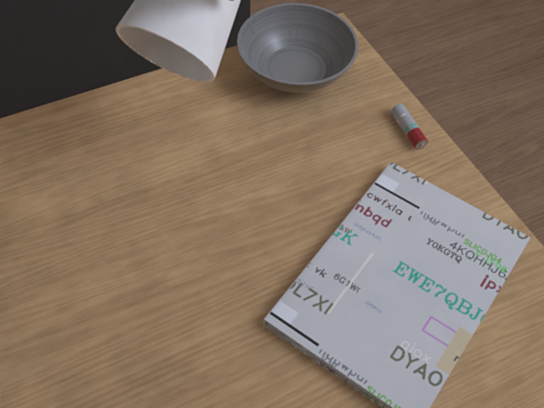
Is the book near x=399, y=290 farther from the camera than the battery near x=409, y=127, or is it the other way around? battery
Is pixel x=268, y=12 farther from the camera than pixel x=434, y=380, or is it the other way around? pixel x=268, y=12
Is pixel x=297, y=0 farther from the camera than the bowl near x=297, y=47, or is it the other way around? pixel x=297, y=0
Is pixel x=393, y=322 farther from the camera than pixel x=302, y=179, or is it the other way around? pixel x=302, y=179
camera to pixel x=376, y=317 distance pls
Use cm. Leave out the unit. 52.3
